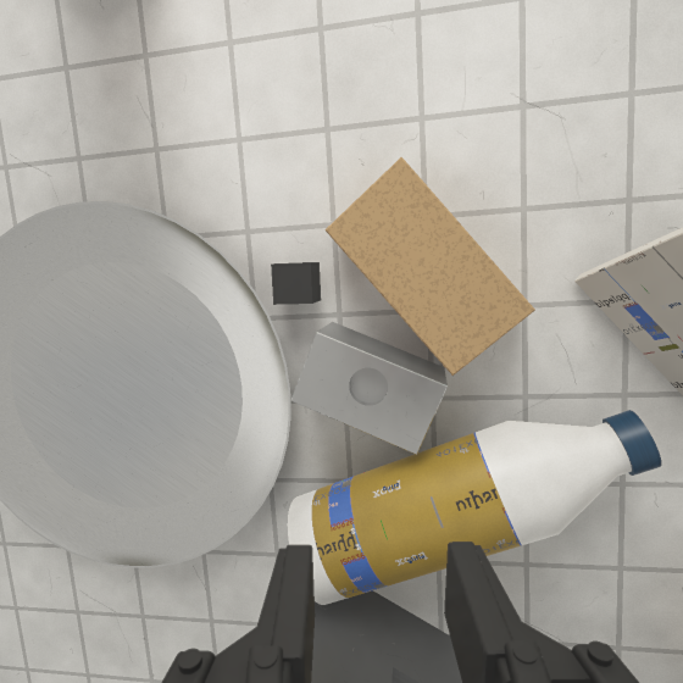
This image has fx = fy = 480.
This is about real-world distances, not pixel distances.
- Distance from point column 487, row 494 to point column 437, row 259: 11.7 cm
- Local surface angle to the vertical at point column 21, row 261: 69°
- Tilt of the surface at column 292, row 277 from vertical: 90°
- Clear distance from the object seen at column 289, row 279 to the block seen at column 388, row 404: 1.4 cm
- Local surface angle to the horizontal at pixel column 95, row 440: 0°
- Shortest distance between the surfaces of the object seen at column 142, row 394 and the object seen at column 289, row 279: 0.7 cm
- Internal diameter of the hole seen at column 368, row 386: 2.0 cm
